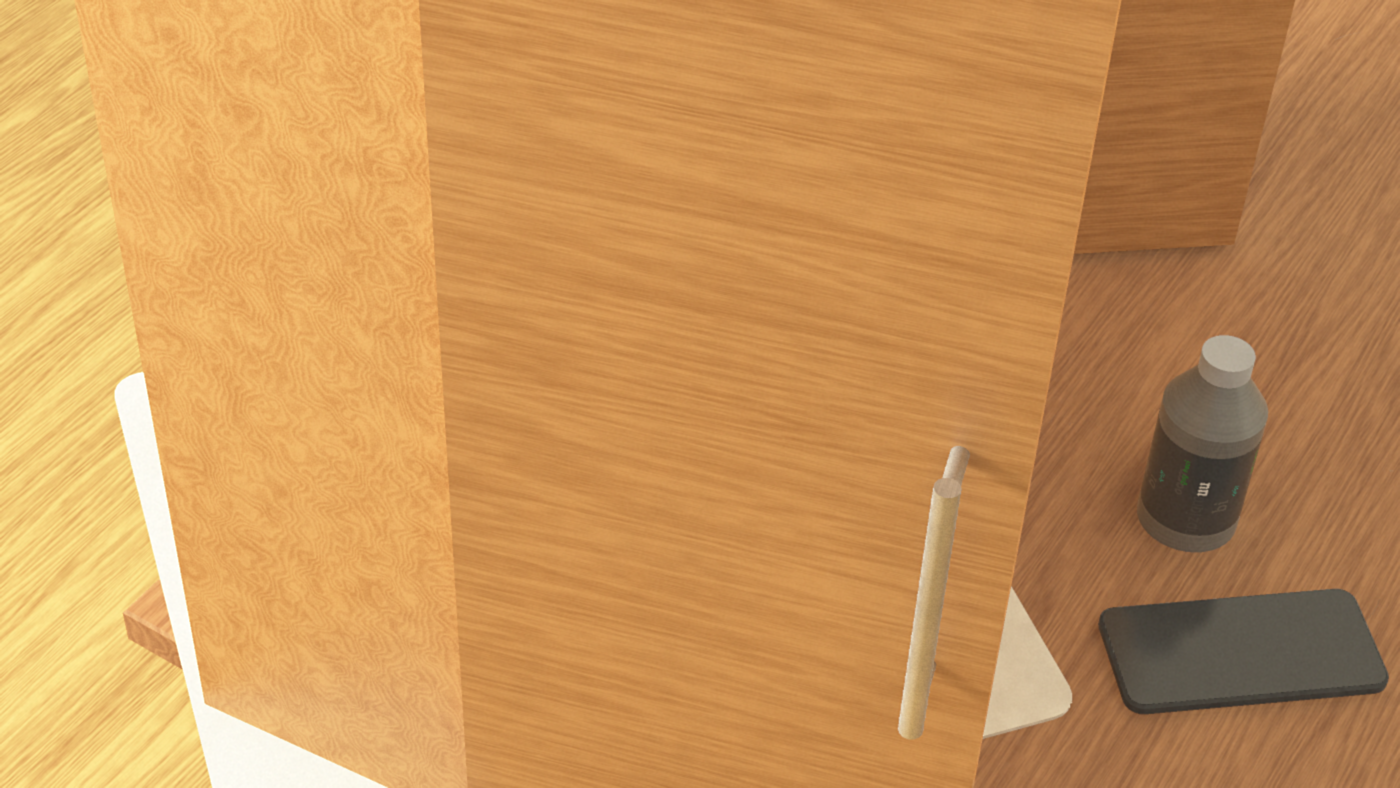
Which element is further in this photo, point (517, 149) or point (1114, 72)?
point (1114, 72)

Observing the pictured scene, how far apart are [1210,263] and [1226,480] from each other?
0.272 m

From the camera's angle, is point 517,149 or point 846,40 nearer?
point 846,40

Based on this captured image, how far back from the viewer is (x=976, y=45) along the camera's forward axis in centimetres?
81.6

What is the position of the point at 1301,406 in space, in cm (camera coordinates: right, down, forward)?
(38.2, 0.8, 150.6)

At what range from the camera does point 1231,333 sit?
1553mm

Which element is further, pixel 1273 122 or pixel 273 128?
pixel 1273 122

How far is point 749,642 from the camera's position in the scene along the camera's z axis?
1.069m

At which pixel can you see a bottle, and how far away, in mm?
(1204, 450), 1355 mm

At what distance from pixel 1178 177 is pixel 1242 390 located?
257 mm

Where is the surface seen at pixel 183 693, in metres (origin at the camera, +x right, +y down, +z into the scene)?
(-0.515, 0.299, 2.363)

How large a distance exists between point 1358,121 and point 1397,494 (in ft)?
1.233

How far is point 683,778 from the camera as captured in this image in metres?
1.154

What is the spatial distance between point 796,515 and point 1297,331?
662 millimetres

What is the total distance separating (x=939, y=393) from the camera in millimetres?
932

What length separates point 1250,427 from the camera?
1351 millimetres

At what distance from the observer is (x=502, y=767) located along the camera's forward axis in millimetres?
1191

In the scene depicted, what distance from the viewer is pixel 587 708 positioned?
3.731ft
